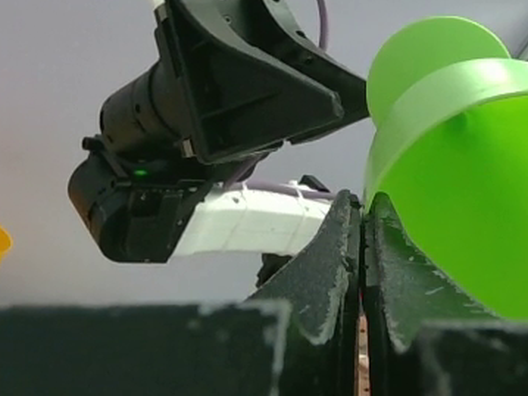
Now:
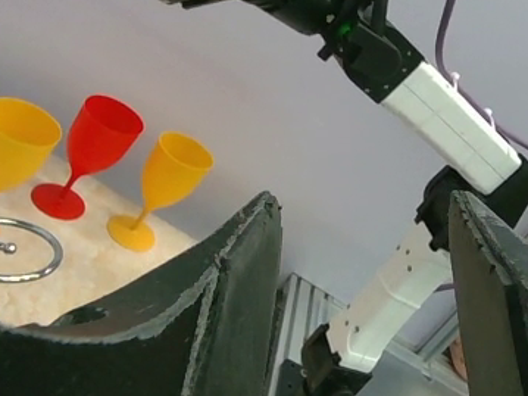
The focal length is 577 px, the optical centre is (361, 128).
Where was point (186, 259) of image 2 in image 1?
on the gripper
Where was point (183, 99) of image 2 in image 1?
out of view
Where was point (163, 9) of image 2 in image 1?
out of view
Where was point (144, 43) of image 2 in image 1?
out of view
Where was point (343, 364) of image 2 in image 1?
out of view
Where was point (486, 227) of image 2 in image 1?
on the gripper
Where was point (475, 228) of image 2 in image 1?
on the gripper
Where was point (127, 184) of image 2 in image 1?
out of view
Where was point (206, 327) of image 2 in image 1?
on the gripper
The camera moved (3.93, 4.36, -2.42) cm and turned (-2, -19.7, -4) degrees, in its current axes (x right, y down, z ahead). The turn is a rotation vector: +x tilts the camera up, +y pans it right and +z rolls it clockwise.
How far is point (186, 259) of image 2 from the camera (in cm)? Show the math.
Match in image 1: it moves with the camera, so can't triangulate
Depth ≈ 9.9 cm
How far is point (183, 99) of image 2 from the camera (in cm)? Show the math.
Match in image 1: out of view, so can't triangulate
Depth ≈ 93.0 cm
